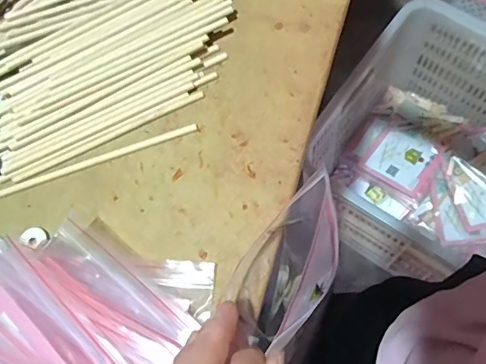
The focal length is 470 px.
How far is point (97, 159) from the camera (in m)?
0.343
